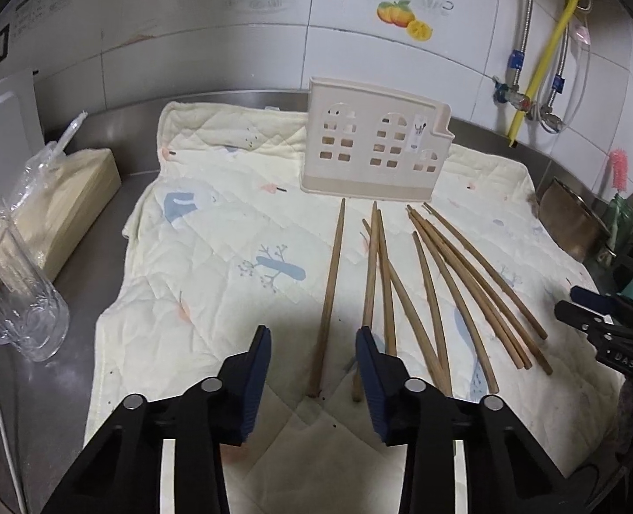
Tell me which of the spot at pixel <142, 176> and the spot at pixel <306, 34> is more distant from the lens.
The spot at pixel <142, 176>

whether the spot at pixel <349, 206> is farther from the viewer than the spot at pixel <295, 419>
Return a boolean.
True

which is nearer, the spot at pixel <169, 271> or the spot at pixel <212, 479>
The spot at pixel <212, 479>

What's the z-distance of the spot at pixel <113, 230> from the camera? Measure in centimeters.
26.4 centimeters

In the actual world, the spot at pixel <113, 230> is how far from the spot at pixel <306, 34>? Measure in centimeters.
37.7 centimeters

